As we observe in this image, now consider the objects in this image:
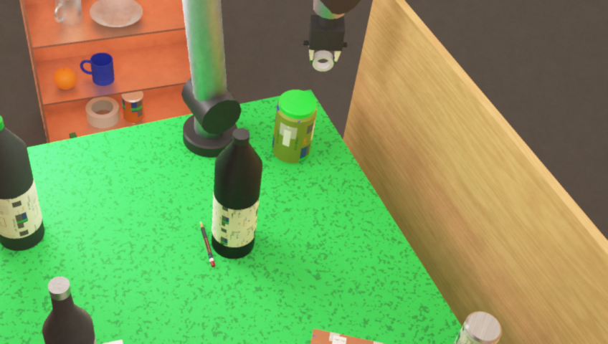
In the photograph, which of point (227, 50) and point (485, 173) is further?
point (227, 50)

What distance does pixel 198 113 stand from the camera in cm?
161.7

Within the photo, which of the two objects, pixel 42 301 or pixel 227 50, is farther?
pixel 227 50

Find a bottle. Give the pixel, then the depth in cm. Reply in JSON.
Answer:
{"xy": [236, 197], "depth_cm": 138.3}

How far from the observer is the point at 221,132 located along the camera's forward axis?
1668 mm

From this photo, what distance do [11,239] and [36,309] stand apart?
5.95 inches

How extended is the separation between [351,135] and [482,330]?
0.849 meters

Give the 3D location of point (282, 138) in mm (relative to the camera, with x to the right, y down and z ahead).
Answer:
(-47, -74, 1666)

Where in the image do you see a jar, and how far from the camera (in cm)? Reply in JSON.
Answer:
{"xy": [294, 126], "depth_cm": 162.9}

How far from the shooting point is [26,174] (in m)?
1.359

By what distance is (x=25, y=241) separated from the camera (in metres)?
1.461

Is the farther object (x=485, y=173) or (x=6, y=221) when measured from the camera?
(x=485, y=173)

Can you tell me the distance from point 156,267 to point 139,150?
1.061 feet

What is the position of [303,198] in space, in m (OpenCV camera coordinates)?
(-0.001, 0.059, 1.653)

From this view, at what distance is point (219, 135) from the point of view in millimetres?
1696

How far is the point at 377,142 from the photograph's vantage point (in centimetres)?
193.3

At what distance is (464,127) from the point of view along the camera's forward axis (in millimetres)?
1554

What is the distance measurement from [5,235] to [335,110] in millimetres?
1628

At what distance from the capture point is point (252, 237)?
1506 millimetres
